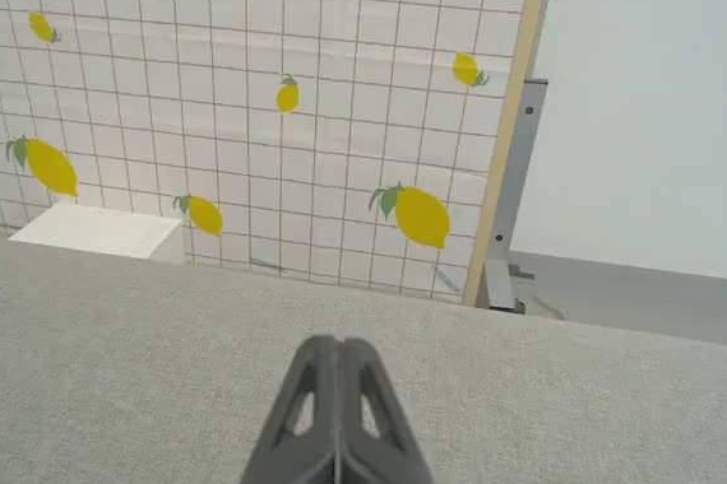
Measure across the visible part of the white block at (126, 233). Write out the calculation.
Actual span ≈ 24.1 cm
Edge pixels: (33, 220), (182, 241)
Apparent span = √((182 − 33)² + (241 − 220)²) = 150 px
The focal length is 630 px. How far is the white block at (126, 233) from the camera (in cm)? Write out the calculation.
Distance = focal length × actual span ÷ apparent span = 630 × 24.1 ÷ 150 = 101.2 cm
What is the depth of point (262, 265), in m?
1.00
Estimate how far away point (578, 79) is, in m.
0.94
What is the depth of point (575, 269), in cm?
109.9
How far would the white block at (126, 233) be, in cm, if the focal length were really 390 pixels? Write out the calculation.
Distance = focal length × actual span ÷ apparent span = 390 × 24.1 ÷ 150 = 62.7 cm
